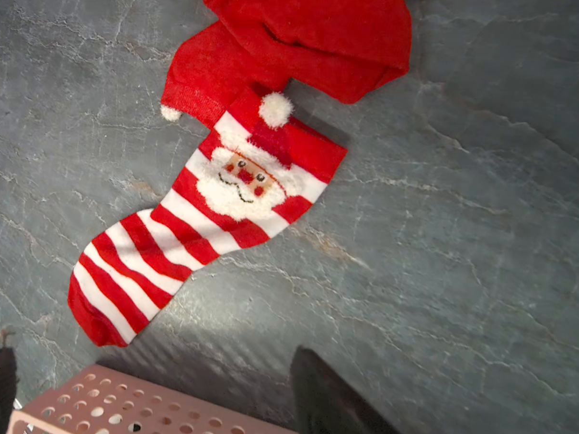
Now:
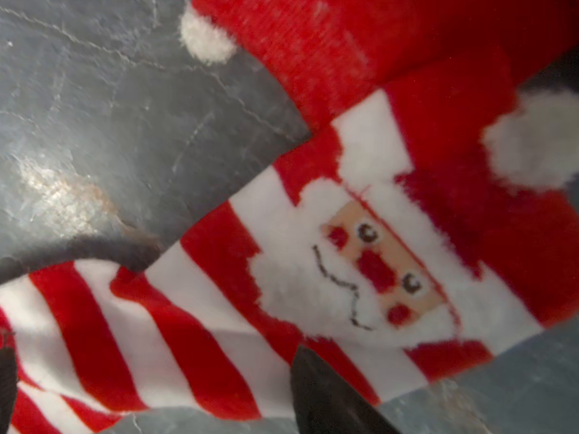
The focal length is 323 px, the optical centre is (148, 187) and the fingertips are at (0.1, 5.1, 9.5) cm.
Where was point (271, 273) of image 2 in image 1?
[206, 188]
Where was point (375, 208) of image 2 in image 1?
[243, 154]
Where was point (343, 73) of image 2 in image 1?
[213, 109]
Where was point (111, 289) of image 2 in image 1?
[151, 219]
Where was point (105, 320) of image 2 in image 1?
[151, 235]
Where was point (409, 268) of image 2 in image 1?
[258, 172]
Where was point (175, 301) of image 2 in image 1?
[176, 217]
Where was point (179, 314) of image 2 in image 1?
[179, 223]
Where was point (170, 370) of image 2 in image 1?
[181, 250]
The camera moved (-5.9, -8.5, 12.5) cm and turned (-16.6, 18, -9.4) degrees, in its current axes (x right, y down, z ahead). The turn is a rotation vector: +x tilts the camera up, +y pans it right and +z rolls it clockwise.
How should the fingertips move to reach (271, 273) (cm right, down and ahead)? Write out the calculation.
Same point in image 1: (206, 188)
Lens distortion: small
With the camera's turn undone = (206, 188) rotated by (16.6, -18, 9.4) degrees = (111, 93)
Shift in y = 93 - 273 = -180 px
Pixels from centre = 93 - 187 = -94 px
Depth = (focal length * move down - pixels from centre * move ahead) / shift = (323 * (-8.5) - (-94) * 12.5) / (-180) = (-2745.5 - (-1175)) / (-180) = -1570.5 / (-180) = 8.7 cm
Right of the camera = (x - centre x) * depth / focal length = (271 - 148) * 8.7 / 323 = 3.3 cm
Down from the camera = (y - centre y) * depth / focal length = (273 - 187) * 8.7 / 323 = 2.3 cm
Offset = (right, down, depth) - fingertips = (3.3, 2.3, 8.7) - (0.1, 5.1, 9.5) = (3.2, -2.8, -0.8) cm
If I closed now, would that point be between the fingertips? no
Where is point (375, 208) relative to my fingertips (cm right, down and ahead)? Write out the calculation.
Same point in image 1: (243, 154)
Lens distortion: small
With the camera's turn undone = (243, 154) rotated by (16.6, -18, 9.4) degrees = (154, 66)
Shift in x = 154 - 375 = -221 px
Pixels from centre = 154 - 148 = 6 px
Depth = (focal length * move right - pixels from centre * move ahead) / shift = (323 * (-5.9) - 6 * 12.5) / (-221) = (-1905.7 - 75) / (-221) = -1980.7 / (-221) = 9.0 cm
Right of the camera = (x - centre x) * depth / focal length = (375 - 148) * 9.0 / 323 = 6.3 cm
Down from the camera = (y - centre y) * depth / focal length = (208 - 187) * 9.0 / 323 = 0.6 cm
Offset = (right, down, depth) - fingertips = (6.3, 0.6, 9.0) - (0.1, 5.1, 9.5) = (6.2, -4.5, -0.5) cm
If I closed now, would that point be between the fingertips? no
